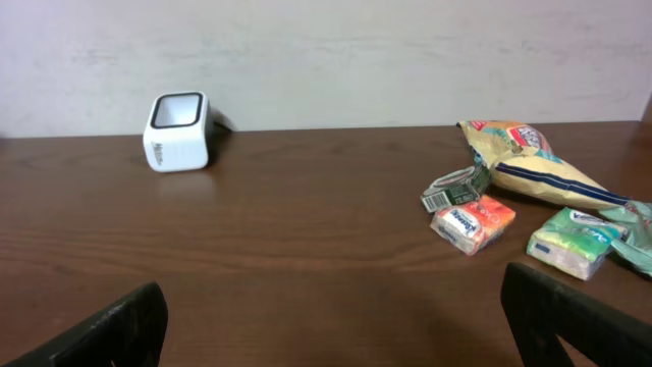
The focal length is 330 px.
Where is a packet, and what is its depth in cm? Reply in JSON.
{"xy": [472, 223], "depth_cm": 32.8}
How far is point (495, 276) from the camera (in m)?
0.306
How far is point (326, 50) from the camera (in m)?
0.539
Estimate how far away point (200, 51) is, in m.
0.552
